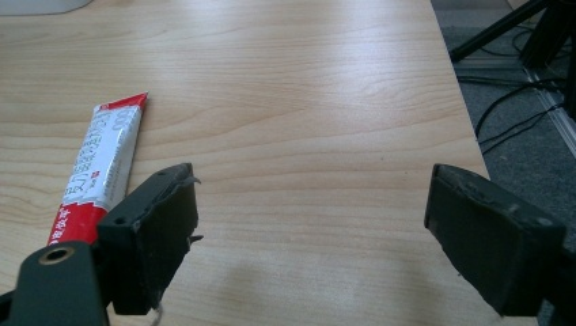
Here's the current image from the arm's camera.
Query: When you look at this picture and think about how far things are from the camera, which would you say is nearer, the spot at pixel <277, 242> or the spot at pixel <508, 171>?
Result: the spot at pixel <277, 242>
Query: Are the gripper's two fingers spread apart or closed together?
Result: Spread apart
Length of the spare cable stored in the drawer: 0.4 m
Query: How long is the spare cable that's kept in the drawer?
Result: The spare cable in the drawer is 0.4 m long.
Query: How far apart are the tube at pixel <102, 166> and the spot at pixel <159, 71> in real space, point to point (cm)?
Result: about 10.0 centimetres
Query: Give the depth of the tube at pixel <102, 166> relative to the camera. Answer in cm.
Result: about 13.5 centimetres
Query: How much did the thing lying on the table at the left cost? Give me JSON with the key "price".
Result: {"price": "can't tell from the photo"}
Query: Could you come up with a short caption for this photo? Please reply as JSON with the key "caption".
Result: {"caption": "A red and white packet on a wooden tabletop, seen between two dark gripper fingers"}
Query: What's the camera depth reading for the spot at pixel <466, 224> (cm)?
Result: about 7.4 centimetres
